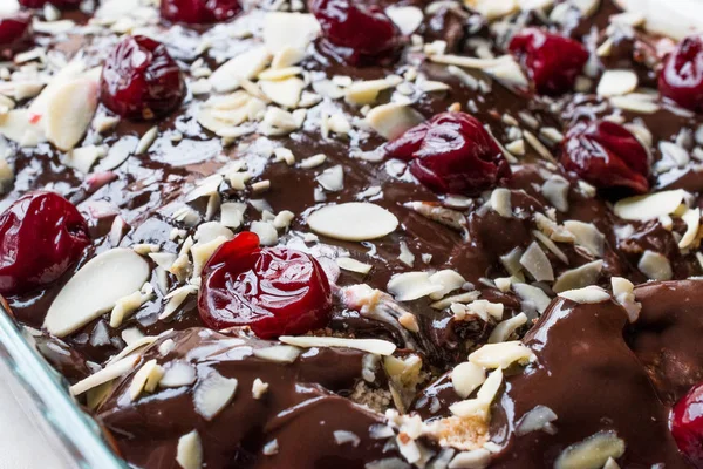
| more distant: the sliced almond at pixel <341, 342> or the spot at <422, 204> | spot at <422, 204> |
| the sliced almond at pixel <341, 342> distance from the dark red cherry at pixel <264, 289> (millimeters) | 15 |
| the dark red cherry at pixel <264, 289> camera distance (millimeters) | 187 |
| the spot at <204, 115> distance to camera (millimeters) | 233 |
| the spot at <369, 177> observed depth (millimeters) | 220 |
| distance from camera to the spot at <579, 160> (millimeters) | 238 |
